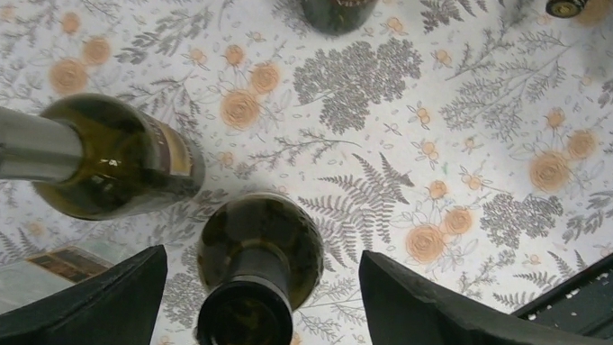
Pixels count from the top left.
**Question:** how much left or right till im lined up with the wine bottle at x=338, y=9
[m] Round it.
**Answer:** right 0.06 meters

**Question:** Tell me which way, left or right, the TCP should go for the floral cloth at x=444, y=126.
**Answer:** right

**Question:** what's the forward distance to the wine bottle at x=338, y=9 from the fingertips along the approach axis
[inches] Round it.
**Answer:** 10 inches

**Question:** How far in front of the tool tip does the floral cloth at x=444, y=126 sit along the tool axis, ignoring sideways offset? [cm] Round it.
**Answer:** 24 centimeters

